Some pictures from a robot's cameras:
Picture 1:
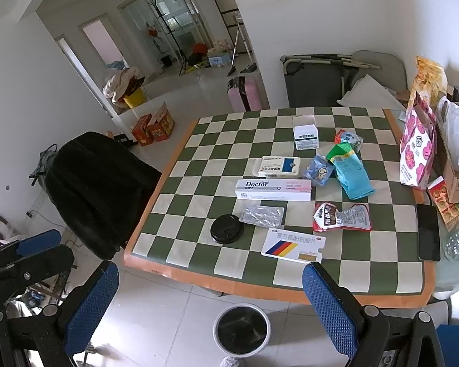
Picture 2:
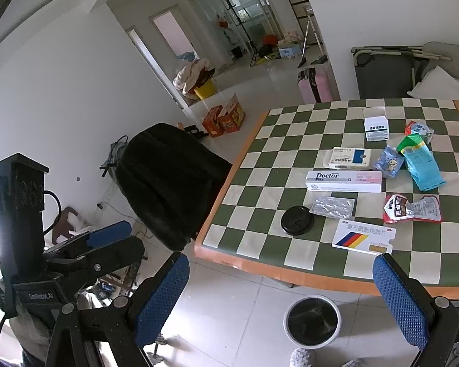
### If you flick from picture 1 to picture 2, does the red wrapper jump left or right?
right

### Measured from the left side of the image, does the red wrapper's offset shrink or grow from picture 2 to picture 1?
shrink

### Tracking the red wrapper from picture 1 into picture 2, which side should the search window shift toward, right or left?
right

